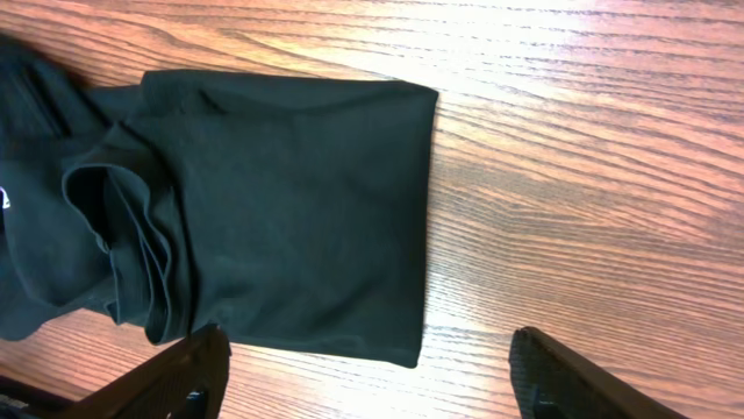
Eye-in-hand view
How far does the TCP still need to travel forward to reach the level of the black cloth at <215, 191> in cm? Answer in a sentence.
The gripper's remaining advance to be level with the black cloth at <215, 191> is 17.8 cm.
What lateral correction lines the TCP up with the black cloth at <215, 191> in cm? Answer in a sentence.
To line the gripper up with the black cloth at <215, 191>, it needs to move 11.1 cm to the left.
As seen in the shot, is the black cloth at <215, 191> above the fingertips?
Yes.
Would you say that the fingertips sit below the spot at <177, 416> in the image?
No.
